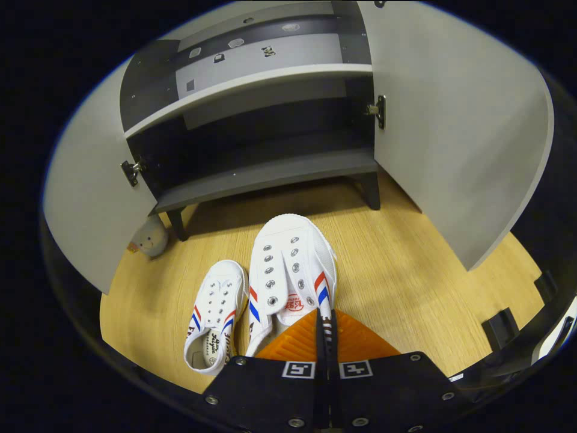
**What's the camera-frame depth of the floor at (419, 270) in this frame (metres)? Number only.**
0.250

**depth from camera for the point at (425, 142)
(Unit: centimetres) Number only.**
15.0

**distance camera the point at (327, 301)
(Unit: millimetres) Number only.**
126

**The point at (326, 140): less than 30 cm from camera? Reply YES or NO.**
NO

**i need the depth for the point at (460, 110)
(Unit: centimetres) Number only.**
8.4

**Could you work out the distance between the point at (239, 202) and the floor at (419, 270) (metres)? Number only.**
0.459

